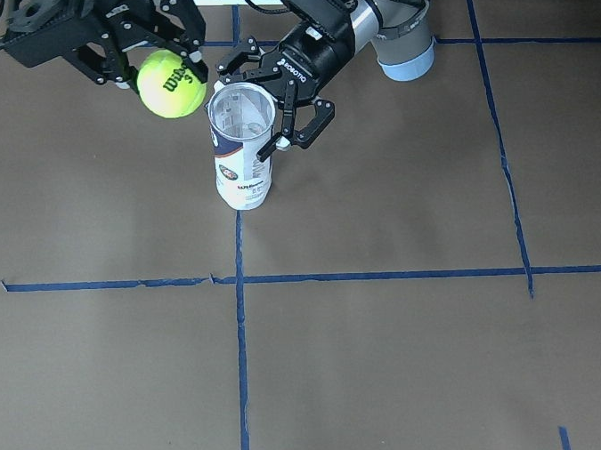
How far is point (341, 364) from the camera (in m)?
0.795
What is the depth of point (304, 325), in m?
0.812
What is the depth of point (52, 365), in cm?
77.9
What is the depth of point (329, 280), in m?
0.840
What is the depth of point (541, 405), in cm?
78.3
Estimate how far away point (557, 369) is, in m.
0.804
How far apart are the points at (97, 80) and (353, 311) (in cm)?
43.9
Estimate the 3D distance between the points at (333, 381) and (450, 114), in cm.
45.4
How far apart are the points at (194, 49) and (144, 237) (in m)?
0.343
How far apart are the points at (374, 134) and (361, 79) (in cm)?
10.3
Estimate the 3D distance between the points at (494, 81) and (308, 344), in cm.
52.8
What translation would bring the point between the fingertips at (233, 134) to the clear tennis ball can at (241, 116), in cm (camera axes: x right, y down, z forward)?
0.6, -3.0, 5.2
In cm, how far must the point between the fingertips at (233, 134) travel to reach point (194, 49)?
14.6
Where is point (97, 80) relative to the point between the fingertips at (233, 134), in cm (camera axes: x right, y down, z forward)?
-12.6, -4.1, -11.0
